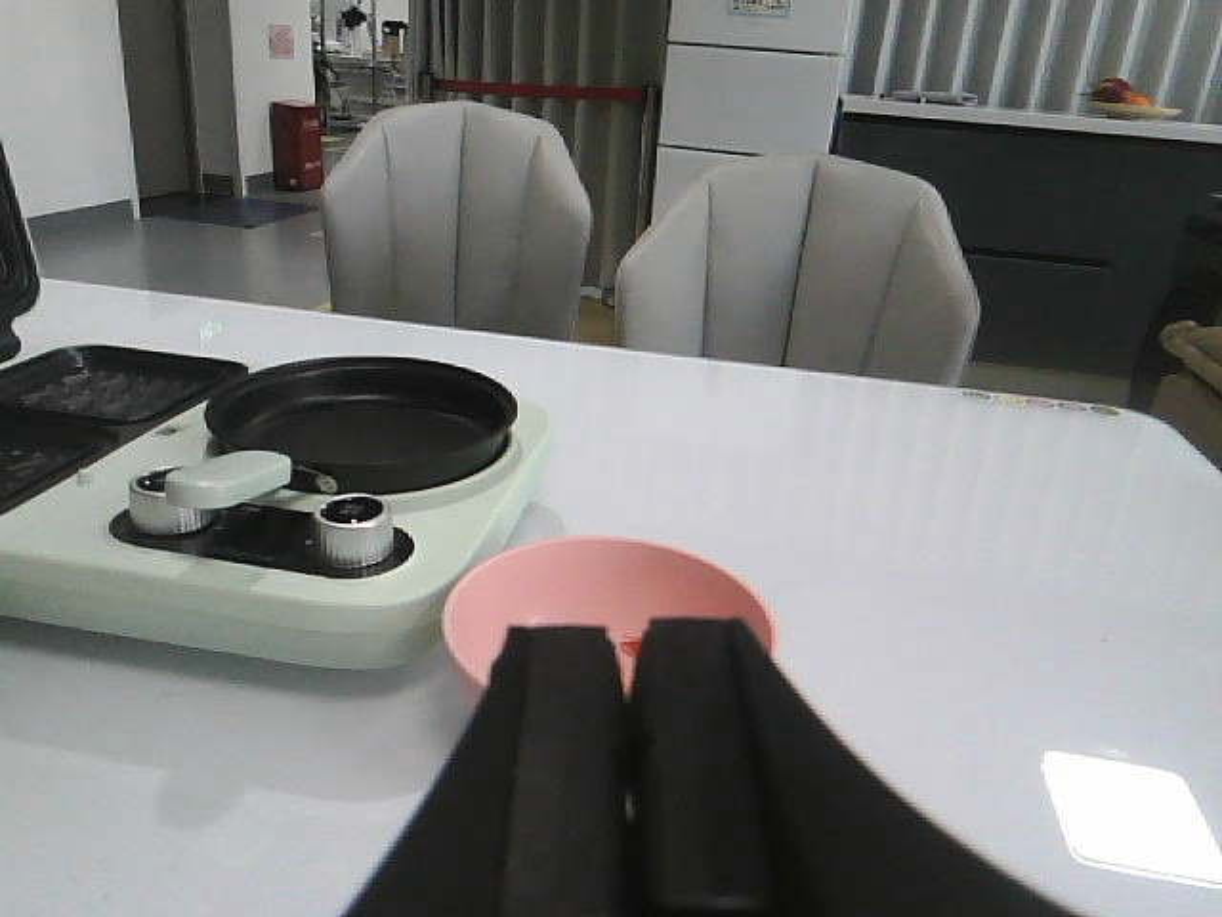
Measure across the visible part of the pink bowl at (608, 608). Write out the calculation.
True span ≈ 13.0 cm
Edges: (443, 611), (770, 611)
Apparent span = 770 − 443 = 327 px
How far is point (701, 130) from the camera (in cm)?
313.6
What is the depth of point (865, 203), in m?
1.278
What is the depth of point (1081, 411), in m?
0.834
